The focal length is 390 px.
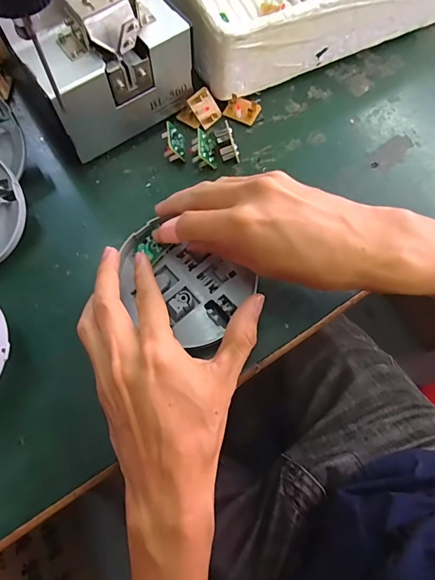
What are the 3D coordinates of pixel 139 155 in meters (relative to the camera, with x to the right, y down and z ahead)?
(-0.070, -0.121, 0.347)

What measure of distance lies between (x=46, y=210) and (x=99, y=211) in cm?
4.6

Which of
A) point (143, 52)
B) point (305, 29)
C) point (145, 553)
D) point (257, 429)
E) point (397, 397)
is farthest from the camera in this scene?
point (257, 429)

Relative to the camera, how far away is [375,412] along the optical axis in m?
0.464

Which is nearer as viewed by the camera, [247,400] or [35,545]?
[35,545]

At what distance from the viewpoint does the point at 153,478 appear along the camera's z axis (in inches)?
8.84

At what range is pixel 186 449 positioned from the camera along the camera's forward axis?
226mm

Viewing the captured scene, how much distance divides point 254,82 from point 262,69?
14 millimetres

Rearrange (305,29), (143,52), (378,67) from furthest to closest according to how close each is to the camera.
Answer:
(378,67)
(305,29)
(143,52)

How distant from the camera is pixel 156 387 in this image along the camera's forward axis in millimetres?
225

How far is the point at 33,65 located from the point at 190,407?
0.263 metres

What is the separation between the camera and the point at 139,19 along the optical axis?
0.287 meters

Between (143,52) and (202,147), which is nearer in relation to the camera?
(143,52)

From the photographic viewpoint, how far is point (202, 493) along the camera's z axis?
22.8 cm

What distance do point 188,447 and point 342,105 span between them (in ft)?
1.086

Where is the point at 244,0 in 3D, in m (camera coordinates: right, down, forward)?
(0.027, -0.285, 0.381)

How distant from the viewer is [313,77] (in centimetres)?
38.0

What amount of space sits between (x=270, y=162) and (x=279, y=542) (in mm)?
381

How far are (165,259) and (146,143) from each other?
0.414 feet

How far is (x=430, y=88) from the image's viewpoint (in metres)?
0.371

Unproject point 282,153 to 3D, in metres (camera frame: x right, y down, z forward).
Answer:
(0.059, -0.124, 0.350)

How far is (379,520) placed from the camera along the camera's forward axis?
364 millimetres

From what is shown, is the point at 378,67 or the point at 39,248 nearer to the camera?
the point at 39,248
